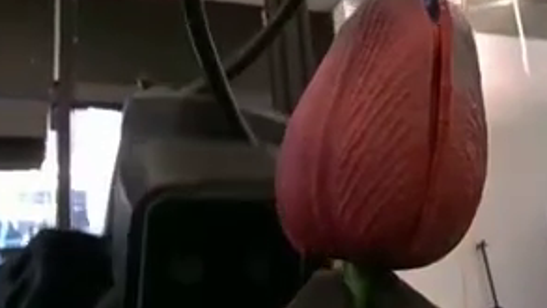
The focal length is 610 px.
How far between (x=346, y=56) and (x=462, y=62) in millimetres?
20

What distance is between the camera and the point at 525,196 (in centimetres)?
348.6

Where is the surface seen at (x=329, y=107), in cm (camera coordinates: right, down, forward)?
(1.0, -0.8, 10.4)

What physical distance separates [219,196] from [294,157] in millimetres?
37

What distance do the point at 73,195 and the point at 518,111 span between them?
8.607 ft

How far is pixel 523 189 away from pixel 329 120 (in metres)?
3.703

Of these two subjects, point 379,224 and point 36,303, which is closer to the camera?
point 379,224

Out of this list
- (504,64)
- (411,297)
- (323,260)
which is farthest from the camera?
(504,64)

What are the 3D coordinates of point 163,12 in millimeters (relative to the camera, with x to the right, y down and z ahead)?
(-657, -851, 3745)

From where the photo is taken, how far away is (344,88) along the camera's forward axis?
0.338 ft

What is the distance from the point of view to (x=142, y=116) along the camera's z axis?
200 mm

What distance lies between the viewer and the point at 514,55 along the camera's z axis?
370.6 cm

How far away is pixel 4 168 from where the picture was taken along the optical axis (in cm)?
331.4

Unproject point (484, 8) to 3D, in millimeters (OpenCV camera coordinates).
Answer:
(1302, -892, 3713)

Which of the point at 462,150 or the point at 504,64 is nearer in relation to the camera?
the point at 462,150

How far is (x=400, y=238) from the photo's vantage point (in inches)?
3.85

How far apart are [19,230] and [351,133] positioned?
11.331ft

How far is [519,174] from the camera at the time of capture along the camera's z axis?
3.515 meters

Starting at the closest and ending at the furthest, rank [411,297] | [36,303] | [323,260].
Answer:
1. [411,297]
2. [323,260]
3. [36,303]

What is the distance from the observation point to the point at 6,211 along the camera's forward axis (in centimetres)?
326.2

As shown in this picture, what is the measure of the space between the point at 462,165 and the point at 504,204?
3.622m

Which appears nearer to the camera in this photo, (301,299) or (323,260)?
(301,299)

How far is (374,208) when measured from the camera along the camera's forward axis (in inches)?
3.85
